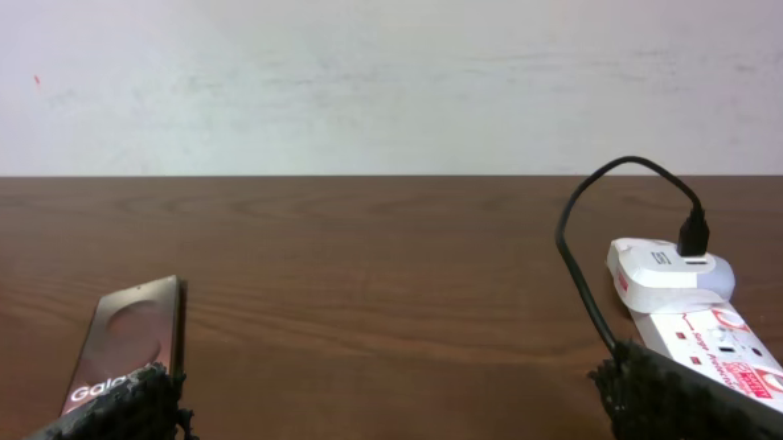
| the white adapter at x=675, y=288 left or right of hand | right |
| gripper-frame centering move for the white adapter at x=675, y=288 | 8.1 in right; 3.3 in down |
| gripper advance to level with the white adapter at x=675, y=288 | 7.1 in |
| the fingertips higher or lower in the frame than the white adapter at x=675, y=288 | lower |
